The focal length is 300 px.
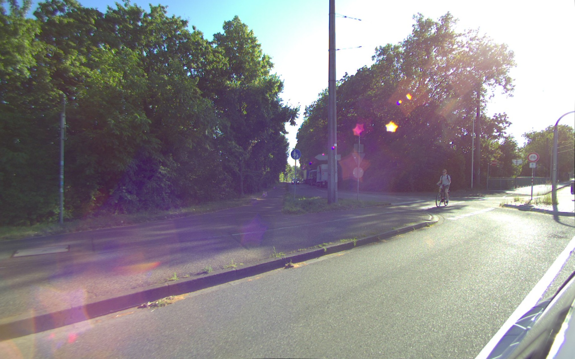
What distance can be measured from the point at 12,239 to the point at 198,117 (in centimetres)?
595

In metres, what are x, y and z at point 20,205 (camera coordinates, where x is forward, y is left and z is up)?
(7.68, 6.80, -0.72)

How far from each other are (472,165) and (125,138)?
34.6 metres

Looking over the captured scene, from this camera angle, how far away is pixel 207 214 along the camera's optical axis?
35.0 ft

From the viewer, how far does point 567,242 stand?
268 inches

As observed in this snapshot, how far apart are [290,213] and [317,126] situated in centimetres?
3760

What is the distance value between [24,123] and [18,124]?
0.44 feet

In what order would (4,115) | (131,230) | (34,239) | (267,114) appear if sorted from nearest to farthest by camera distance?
(34,239) < (131,230) < (4,115) < (267,114)

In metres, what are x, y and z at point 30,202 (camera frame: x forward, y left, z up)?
(7.85, 6.70, -0.66)

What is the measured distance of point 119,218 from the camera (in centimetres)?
854

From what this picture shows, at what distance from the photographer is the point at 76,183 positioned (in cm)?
910

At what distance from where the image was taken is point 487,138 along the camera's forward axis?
3463cm

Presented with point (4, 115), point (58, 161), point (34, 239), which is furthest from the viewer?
point (58, 161)

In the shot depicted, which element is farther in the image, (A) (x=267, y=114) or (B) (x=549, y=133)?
(B) (x=549, y=133)

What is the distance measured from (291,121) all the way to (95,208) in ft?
43.8

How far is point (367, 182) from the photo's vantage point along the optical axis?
33.5m

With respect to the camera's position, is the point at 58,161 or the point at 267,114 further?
the point at 267,114

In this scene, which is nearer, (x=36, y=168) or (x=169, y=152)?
(x=36, y=168)

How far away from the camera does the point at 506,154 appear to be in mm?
34473

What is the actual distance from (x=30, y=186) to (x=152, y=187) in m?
4.32

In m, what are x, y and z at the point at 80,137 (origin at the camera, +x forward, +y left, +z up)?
(8.50, 5.82, 1.06)

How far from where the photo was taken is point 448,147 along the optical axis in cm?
3502

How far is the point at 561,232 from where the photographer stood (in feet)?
26.2
